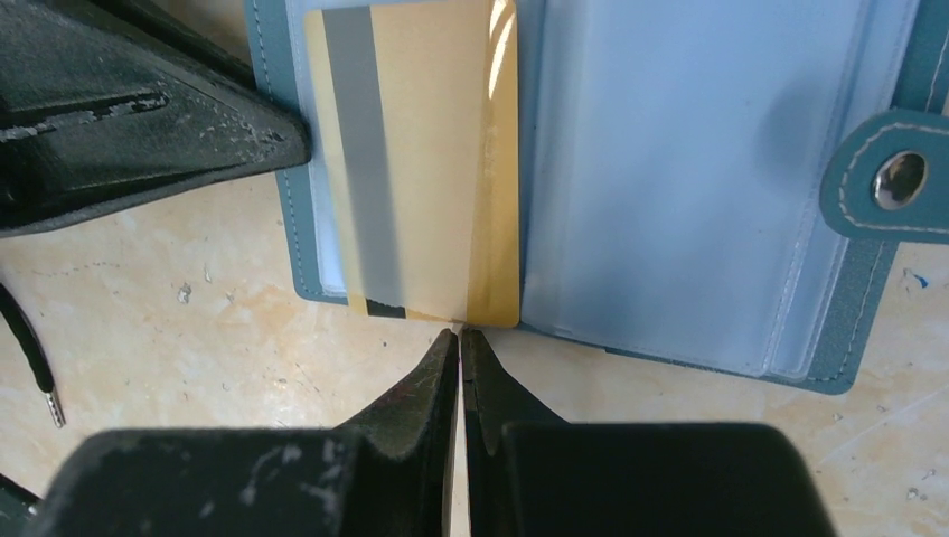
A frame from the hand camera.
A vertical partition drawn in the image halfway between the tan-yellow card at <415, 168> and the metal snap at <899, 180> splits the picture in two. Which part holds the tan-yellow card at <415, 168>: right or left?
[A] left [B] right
[A]
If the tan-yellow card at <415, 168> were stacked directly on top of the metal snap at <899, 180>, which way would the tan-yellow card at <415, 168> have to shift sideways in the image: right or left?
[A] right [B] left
[A]
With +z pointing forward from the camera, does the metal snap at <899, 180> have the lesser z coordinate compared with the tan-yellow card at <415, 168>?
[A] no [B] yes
[B]
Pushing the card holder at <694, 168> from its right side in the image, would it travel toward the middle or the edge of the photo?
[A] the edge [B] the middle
[B]
